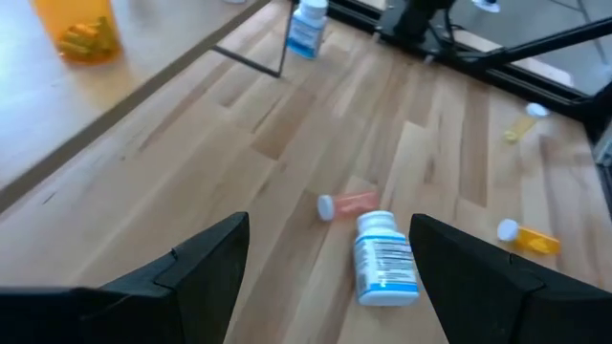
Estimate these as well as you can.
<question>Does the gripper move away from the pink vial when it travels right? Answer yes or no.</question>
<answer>no</answer>
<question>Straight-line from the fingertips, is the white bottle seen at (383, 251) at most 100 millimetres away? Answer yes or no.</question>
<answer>no</answer>
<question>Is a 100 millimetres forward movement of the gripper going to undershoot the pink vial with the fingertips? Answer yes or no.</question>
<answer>yes</answer>
